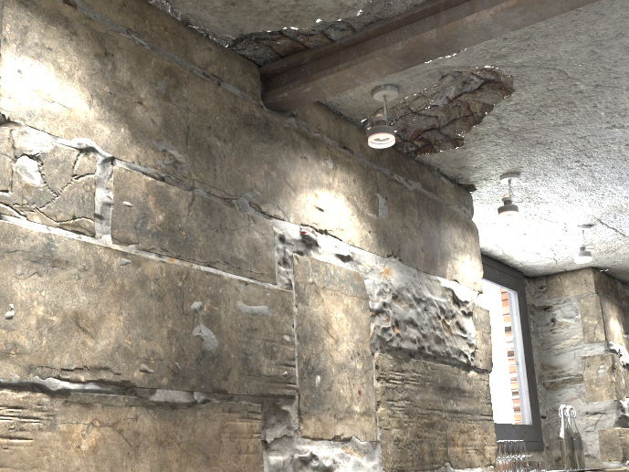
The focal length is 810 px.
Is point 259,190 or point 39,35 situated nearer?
point 39,35

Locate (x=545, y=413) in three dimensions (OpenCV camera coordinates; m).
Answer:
(1.26, 0.96, 4.38)

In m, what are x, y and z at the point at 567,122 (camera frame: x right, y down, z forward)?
(0.80, -0.36, 2.57)

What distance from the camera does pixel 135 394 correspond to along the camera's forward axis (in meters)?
1.55

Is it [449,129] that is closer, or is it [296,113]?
[296,113]

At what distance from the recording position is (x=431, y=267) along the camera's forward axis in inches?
107

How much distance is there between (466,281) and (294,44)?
125 cm

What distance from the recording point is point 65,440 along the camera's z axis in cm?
139

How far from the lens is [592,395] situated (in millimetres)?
4317

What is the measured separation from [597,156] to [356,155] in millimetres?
964

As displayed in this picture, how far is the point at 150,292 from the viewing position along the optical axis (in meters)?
1.62

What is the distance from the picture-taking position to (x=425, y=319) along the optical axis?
2.57m

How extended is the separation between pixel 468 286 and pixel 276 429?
127cm

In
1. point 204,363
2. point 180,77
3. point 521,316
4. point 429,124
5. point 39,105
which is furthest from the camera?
point 521,316

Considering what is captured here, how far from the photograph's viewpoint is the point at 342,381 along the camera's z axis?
2138 millimetres

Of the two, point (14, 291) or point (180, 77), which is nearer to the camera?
point (14, 291)

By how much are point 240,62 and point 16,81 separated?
27.6 inches

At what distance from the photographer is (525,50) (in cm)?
211

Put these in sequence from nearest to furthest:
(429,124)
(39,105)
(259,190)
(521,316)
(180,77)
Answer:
1. (39,105)
2. (180,77)
3. (259,190)
4. (429,124)
5. (521,316)

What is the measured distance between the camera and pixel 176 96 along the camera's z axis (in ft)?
5.97

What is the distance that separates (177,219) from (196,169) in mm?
146

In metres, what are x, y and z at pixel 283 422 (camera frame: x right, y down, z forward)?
(-0.07, 0.44, 1.91)

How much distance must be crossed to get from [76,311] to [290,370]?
64 cm
